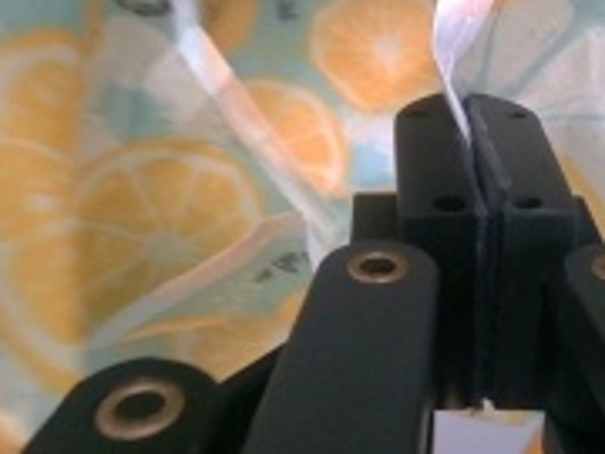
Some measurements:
| lens-to-pixel (532, 190) distance | 85 mm |
| viewer distance to pixel (599, 267) | 75 mm |
| pixel (532, 324) z-depth | 85 mm |
